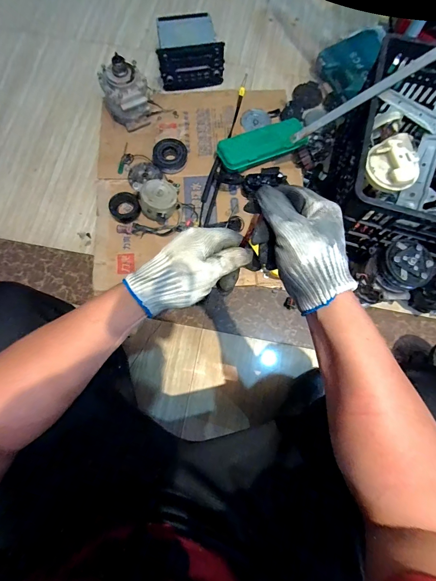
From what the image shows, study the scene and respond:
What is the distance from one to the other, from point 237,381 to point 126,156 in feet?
2.527

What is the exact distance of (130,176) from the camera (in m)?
0.920

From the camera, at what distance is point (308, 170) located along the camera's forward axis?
3.036 feet

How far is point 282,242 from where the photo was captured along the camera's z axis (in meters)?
0.275

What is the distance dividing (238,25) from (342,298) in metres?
1.360

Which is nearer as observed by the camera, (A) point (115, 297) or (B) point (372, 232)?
(A) point (115, 297)

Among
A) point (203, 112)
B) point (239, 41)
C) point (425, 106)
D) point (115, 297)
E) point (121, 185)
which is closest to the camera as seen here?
point (115, 297)

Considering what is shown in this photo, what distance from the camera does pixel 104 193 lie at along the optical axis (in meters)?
0.912

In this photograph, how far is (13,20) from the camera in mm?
1184

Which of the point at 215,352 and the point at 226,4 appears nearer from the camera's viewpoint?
the point at 215,352

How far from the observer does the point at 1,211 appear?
34.92 inches

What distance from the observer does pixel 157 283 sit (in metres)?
0.299

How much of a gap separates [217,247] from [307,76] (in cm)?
110.9

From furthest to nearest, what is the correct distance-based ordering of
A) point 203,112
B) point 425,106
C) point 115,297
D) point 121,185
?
point 203,112, point 121,185, point 425,106, point 115,297

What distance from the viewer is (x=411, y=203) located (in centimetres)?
76.6

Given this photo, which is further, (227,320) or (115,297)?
(227,320)

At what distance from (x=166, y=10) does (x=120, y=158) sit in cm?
75.4

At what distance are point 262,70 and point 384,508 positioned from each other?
4.251 ft

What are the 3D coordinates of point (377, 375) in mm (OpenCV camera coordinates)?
(143, 76, 264)

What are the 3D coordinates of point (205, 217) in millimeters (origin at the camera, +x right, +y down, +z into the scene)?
(-38, -222, 900)

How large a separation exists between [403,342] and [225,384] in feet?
1.703

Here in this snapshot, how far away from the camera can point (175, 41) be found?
0.956 m

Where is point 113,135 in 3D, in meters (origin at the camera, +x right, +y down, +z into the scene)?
(-0.352, -0.520, 0.991)
